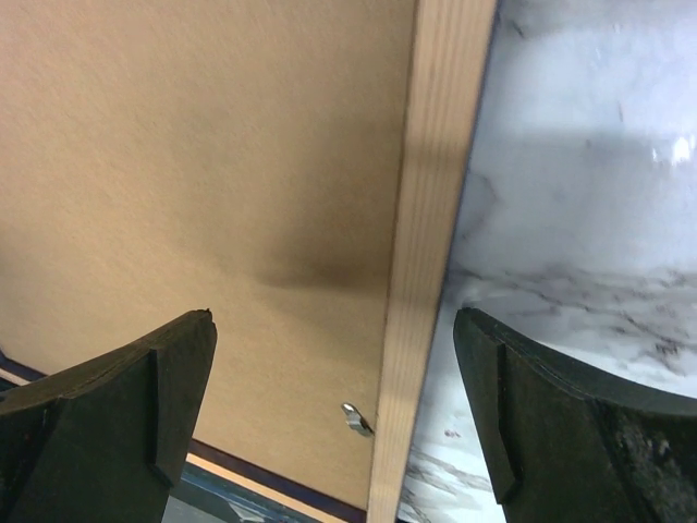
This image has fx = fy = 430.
Seen from the camera, the point at 521,262 lies at a depth of 13 centimetres.
Seen from the camera, the point at 273,329 lies at a depth of 19 centimetres.
Seen from the camera, the point at 272,415 lies at a depth of 23 centimetres.
Seen from the camera, the point at 271,440 lies at a depth of 25 centimetres.
Seen from the camera, the point at 172,92 lies at a depth of 14 centimetres.
